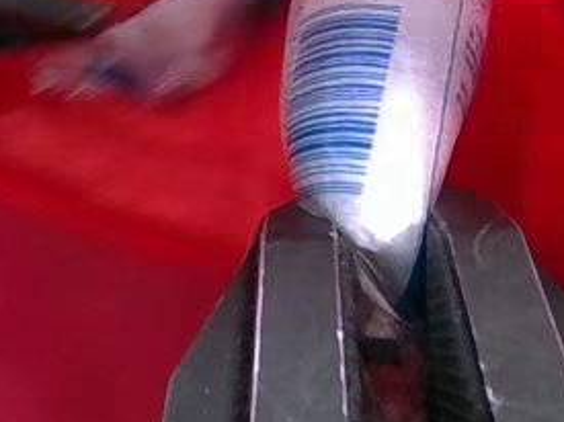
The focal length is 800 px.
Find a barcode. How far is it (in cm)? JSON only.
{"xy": [345, 44], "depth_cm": 8.5}
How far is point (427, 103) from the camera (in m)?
0.08
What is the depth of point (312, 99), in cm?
8.5
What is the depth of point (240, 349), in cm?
6.6
